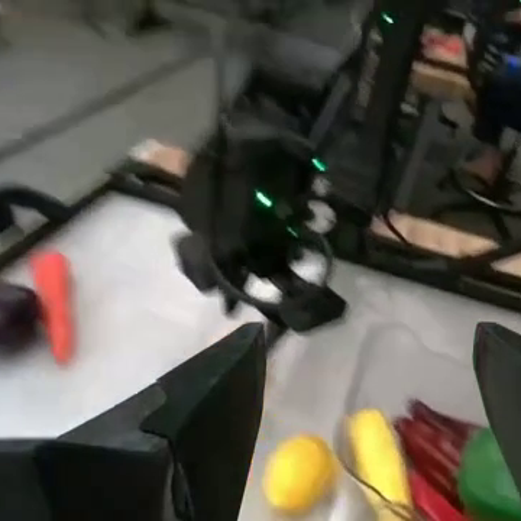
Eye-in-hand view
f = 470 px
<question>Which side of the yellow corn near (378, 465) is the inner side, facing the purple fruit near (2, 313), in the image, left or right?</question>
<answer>left</answer>
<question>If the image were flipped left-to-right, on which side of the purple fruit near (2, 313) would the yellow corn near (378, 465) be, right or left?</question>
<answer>left</answer>
